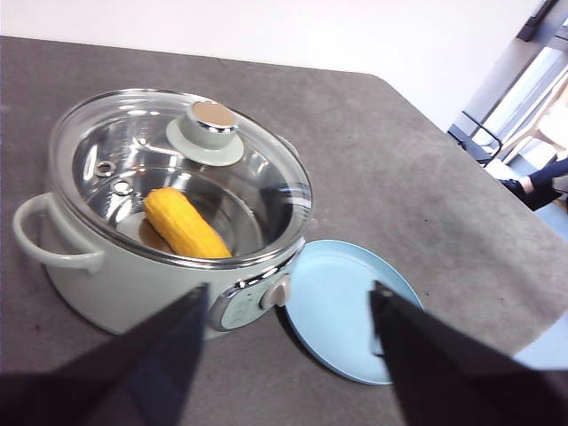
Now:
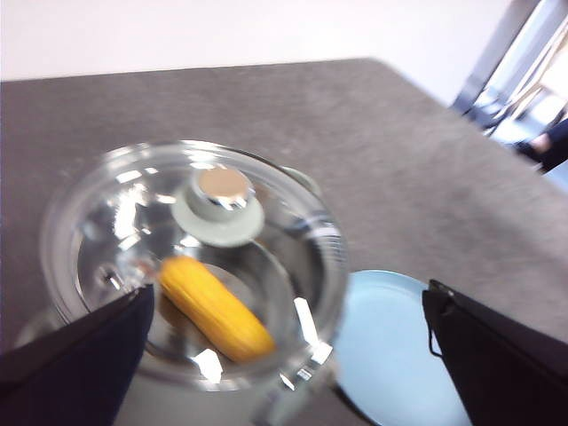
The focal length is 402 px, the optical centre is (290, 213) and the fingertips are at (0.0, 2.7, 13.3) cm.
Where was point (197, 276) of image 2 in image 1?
[179, 202]
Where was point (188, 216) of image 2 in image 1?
[178, 138]
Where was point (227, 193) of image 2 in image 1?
[215, 122]
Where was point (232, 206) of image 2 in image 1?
[217, 129]
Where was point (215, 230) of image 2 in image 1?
[199, 150]
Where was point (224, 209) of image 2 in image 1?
[210, 132]
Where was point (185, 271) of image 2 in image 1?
[169, 197]
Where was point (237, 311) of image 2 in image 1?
[209, 234]
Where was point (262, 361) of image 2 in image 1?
[222, 259]
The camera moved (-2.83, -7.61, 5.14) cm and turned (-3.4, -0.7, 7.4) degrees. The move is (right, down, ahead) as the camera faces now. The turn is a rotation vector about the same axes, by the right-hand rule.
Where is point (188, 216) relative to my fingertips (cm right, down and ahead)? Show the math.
Match in image 1: (178, 138)
Lens distortion: small
With the camera's turn undone = (178, 138) rotated by (3.4, 0.7, -7.4) degrees = (172, 128)
Parallax in y = 128 − 216 = -88 px
Pixels from centre = 128 − 213 = -85 px
Depth = (focal length × move down − pixels from centre × move ahead) / parallax = (402 × (-7.61) − (-85) × 5.14) / (-88) = (-3059.22 − (-436.9)) / (-88) = -2622.32 / (-88) = 29.8 cm
Right of the camera = (x − centre x) × depth / focal length = (188 − 290) × 29.8 / 402 = -7.6 cm
Down from the camera = (y − centre y) × depth / focal length = (216 − 213) × 29.8 / 402 = 0.2 cm
Offset = (right, down, depth) − fingertips = (-7.6, 0.2, 29.8) − (0.0, 2.7, 13.3) = (-7.6, -2.5, 16.5) cm
Is that point where the fingertips would close? no
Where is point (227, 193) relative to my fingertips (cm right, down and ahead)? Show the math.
Match in image 1: (215, 122)
Lens distortion: small
With the camera's turn undone = (215, 122) rotated by (3.4, 0.7, -7.4) degrees = (206, 107)
Parallax in y = 107 − 193 = -86 px
Pixels from centre = 107 − 213 = -106 px
Depth = (focal length × move down − pixels from centre × move ahead) / parallax = (402 × (-7.61) − (-106) × 5.14) / (-86) = (-3059.22 − (-544.84)) / (-86) = -2514.38 / (-86) = 29.2 cm
Right of the camera = (x − centre x) × depth / focal length = (227 − 290) × 29.2 / 402 = -4.6 cm
Down from the camera = (y − centre y) × depth / focal length = (193 − 213) × 29.2 / 402 = -1.5 cm
Offset = (right, down, depth) − fingertips = (-4.6, -1.5, 29.2) − (0.0, 2.7, 13.3) = (-4.6, -4.2, 15.9) cm
Is that point where the fingertips would close? no
